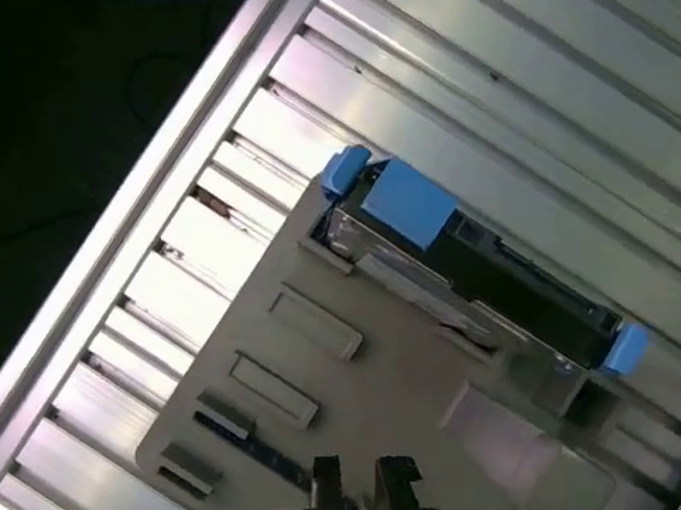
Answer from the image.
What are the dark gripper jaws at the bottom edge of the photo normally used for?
Grasping and holding objects.
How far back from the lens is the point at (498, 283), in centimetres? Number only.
18.6
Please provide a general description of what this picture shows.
The picture shows a long black part with blue pieces resting on a grey plate with raised and recessed features, which lies on a grooved metallic surface.
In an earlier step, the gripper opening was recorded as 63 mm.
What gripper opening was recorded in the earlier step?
63 mm.
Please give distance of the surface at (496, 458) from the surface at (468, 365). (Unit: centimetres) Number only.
10.5
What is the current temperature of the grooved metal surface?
The temperature of the metal surface cannot be determined from the photo.
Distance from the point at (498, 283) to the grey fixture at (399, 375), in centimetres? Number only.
15.5
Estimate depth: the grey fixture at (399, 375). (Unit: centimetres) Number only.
32.8
